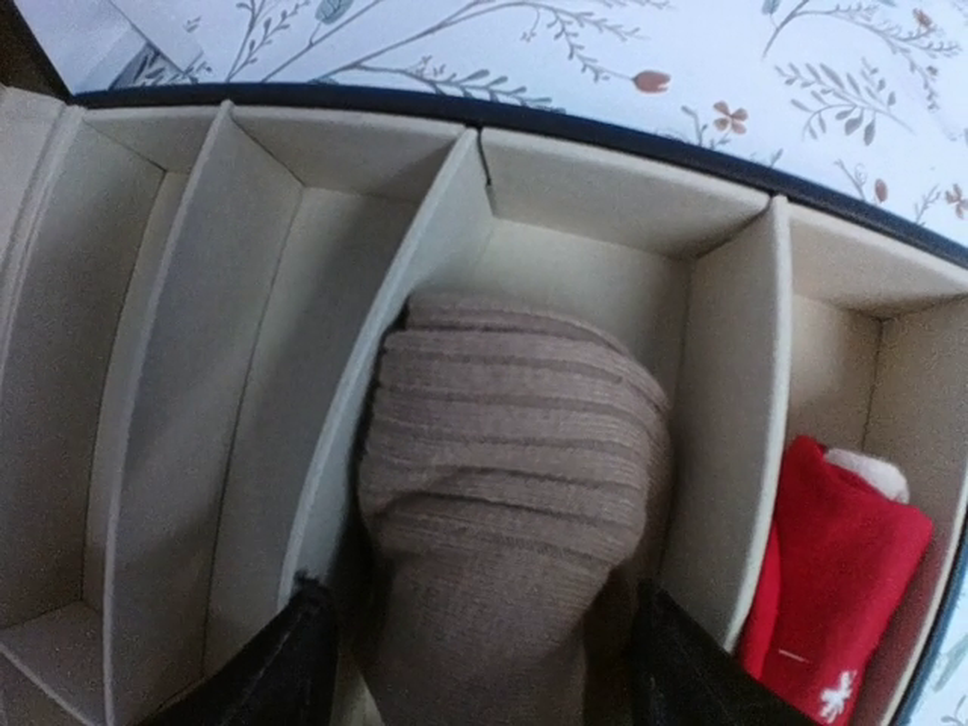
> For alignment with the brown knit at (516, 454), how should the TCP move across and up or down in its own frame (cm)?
right 0.5, up 4.0
